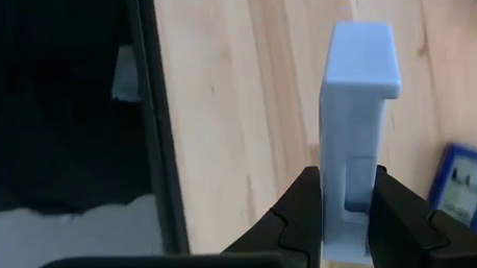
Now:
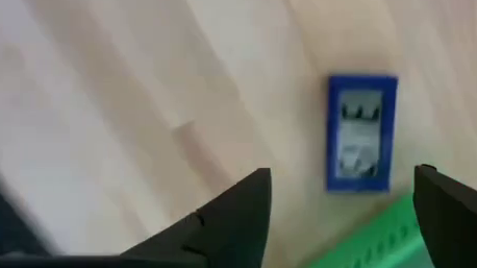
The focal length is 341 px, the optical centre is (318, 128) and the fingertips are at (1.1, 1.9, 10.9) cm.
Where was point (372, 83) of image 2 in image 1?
out of view
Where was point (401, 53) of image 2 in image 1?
out of view
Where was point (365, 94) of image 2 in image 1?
[474, 165]
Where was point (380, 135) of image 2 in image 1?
out of view
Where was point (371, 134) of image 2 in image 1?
[471, 200]
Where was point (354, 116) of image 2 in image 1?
[462, 182]
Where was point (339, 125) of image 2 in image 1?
[446, 184]
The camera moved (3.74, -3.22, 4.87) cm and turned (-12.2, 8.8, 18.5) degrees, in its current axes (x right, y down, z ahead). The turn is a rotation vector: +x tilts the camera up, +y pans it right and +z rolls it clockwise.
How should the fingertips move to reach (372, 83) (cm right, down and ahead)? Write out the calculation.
Same point in image 1: out of view, so can't triangulate
Depth by eye ≈ 17.4 cm
Right of the camera = (x - centre x) × depth / focal length = (372 - 318) × 17.4 / 341 = 2.8 cm
Down from the camera = (y - centre y) × depth / focal length = (83 - 128) × 17.4 / 341 = -2.3 cm
From the fingertips = (right, down, depth) - fingertips = (2.8, -2.3, 17.4) - (1.1, 1.9, 10.9) = (1.7, -4.2, 6.5) cm
If I closed now, would that point be between the fingertips? no
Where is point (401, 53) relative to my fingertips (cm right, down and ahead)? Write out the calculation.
Same point in image 1: out of view, so can't triangulate
Depth by eye ≈ 18.3 cm
Right of the camera = (x - centre x) × depth / focal length = (401 - 318) × 18.3 / 341 = 4.5 cm
Down from the camera = (y - centre y) × depth / focal length = (53 - 128) × 18.3 / 341 = -4.0 cm
From the fingertips = (right, down, depth) - fingertips = (4.5, -4.0, 18.3) - (1.1, 1.9, 10.9) = (3.4, -5.9, 7.4) cm
If I closed now, would that point be between the fingertips? no
